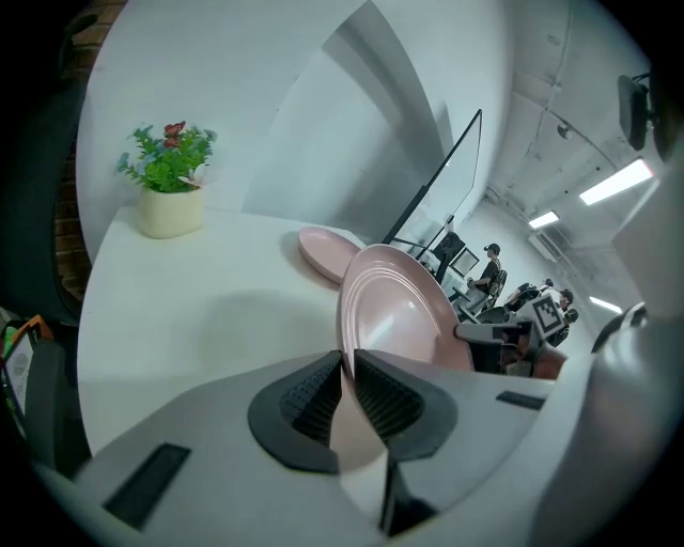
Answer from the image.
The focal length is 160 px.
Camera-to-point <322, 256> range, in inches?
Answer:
16.5
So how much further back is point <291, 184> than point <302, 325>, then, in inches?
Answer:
14.4
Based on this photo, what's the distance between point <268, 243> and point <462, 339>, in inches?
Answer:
16.4
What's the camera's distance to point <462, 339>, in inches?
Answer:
7.9
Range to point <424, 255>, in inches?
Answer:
87.2
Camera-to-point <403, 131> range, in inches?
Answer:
28.0
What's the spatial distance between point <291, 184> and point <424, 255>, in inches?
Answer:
84.4
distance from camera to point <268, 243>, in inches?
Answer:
13.7
